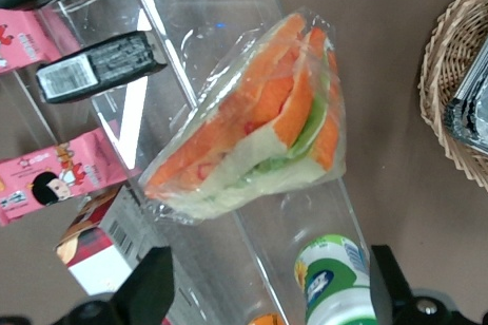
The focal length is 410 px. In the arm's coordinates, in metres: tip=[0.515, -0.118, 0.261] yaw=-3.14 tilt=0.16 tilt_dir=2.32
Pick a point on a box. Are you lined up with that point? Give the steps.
Box: at (109, 236)
Spot straight below the gripper: (261, 103)
Offset right in the image ≈ -0.126 m
Offset up in the image ≈ -0.077 m
Image right, in the arm's axes = (cos(yaw), sin(yaw)) = (cos(-3.14), sin(-3.14)) = (-1.000, -0.002)
Image up, in the arm's axes = (-sin(yaw), cos(yaw)) = (0.002, -1.000)
Move = offset right * image right + offset up * image up = -0.126 * (-1.000, -0.002) + (-0.077) * (0.002, -1.000) = (0.126, 0.077) m
Goal = tip + move = (0.515, -0.118) + (0.126, 0.077) = (0.641, -0.041) m
Distance to move = sqrt(0.126^2 + 0.077^2) = 0.148 m
Lined up (within 0.02 m)? 0.148 >= 0.02, so no
